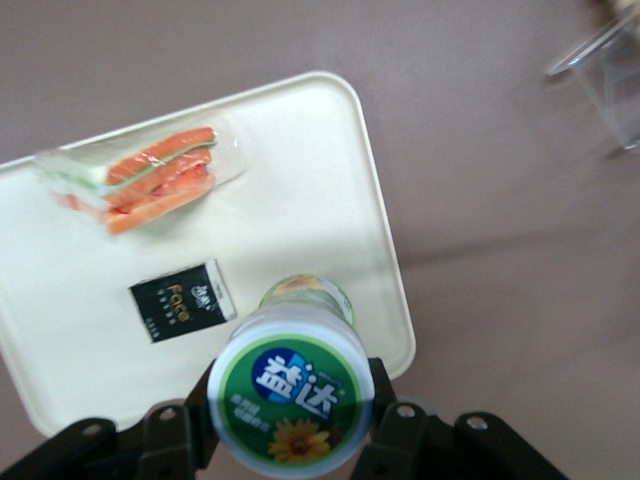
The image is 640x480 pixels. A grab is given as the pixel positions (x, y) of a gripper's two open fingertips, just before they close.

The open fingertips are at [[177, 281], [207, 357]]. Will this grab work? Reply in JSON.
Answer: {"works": false, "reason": "finger_hits_object"}

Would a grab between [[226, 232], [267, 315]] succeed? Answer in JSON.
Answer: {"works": false, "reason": "misses"}

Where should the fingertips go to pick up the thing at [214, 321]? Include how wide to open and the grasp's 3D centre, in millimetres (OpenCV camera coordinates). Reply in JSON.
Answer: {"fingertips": [[172, 257], [202, 334]], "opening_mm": 75, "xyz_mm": [-121, 50, 342]}

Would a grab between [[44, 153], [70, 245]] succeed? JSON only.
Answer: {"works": false, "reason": "slips"}

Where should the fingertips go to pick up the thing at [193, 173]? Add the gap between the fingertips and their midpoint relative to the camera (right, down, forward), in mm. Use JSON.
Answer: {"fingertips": [[89, 135], [119, 238]], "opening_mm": 71, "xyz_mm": [-150, -36, 260]}

